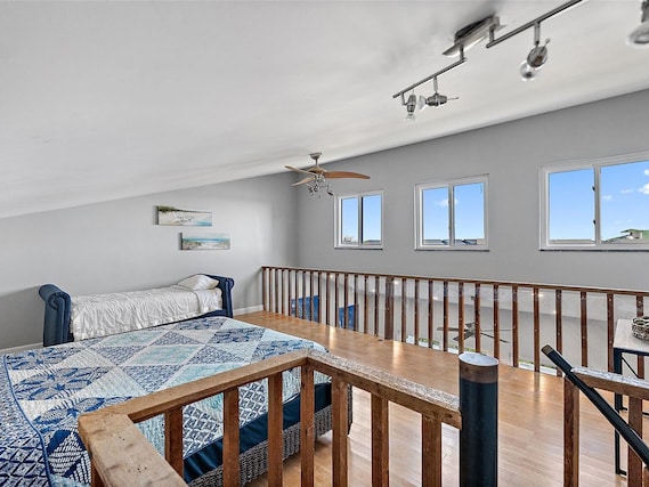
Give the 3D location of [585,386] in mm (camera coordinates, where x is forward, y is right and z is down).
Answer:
(964, 782, 426)

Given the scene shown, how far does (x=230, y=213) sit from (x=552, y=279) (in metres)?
5.02

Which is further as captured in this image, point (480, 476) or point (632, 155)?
point (632, 155)

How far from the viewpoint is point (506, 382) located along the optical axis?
286cm

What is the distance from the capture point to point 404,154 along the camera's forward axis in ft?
17.6

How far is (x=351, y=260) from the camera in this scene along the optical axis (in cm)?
617

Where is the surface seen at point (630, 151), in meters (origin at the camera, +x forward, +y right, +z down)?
(3.41, 3.25, -0.98)

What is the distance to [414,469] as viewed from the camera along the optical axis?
6.13 ft

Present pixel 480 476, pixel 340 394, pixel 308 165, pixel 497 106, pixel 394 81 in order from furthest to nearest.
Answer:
pixel 308 165 → pixel 497 106 → pixel 394 81 → pixel 340 394 → pixel 480 476

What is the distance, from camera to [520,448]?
1972 mm

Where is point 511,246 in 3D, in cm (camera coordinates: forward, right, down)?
(423, 244, 4)

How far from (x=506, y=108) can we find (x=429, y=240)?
2288 mm

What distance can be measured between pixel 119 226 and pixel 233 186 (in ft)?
6.28

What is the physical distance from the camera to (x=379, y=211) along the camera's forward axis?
5848 millimetres

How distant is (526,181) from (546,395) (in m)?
2.61

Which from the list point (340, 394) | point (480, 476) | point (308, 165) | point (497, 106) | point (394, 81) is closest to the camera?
point (480, 476)

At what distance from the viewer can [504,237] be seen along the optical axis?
4.29 m

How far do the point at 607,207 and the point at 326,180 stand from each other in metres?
4.45

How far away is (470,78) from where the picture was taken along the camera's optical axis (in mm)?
2232

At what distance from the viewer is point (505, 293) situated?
134 inches

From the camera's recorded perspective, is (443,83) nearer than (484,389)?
No

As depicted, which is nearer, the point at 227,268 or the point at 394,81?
the point at 394,81

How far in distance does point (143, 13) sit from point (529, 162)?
174 inches
